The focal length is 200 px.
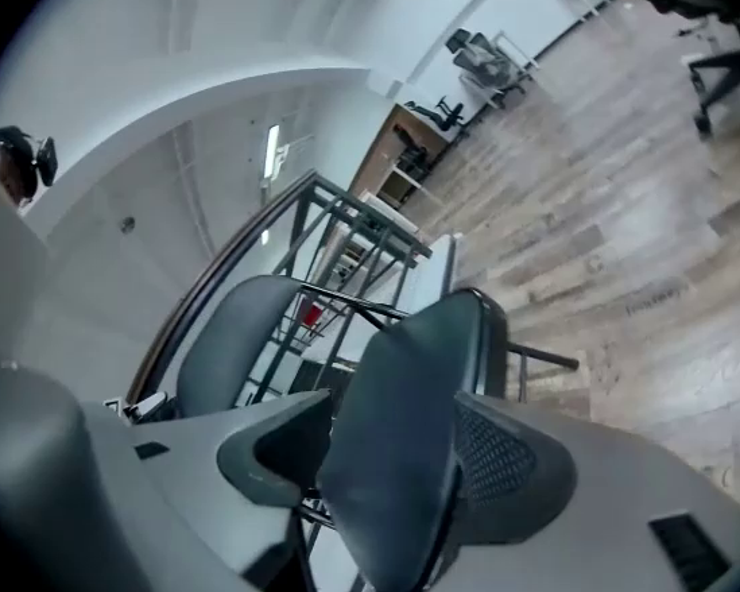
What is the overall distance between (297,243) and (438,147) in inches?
166.18

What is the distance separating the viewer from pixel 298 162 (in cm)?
473.9

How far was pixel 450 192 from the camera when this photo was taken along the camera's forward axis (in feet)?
6.255

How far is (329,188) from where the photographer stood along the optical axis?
3.582 feet

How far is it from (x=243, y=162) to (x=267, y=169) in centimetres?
52.6

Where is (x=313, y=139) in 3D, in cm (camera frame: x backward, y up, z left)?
(-412.4, 372.2, 142.6)

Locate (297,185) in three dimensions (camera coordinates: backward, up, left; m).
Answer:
(-0.980, 0.581, 0.393)

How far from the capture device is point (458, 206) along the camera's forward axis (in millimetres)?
1521

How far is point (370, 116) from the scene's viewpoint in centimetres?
339.7

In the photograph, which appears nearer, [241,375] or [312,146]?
[241,375]

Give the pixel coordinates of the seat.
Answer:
[399,445]

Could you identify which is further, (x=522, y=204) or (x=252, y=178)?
(x=252, y=178)

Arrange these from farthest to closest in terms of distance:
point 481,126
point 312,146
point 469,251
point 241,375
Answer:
point 312,146 → point 481,126 → point 469,251 → point 241,375

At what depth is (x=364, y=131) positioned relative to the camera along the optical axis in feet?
12.118

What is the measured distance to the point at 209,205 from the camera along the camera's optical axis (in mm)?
3286

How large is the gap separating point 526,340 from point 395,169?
4126 millimetres

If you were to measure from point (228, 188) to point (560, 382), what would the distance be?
204.54 inches

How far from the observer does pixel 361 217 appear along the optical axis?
3.632 feet
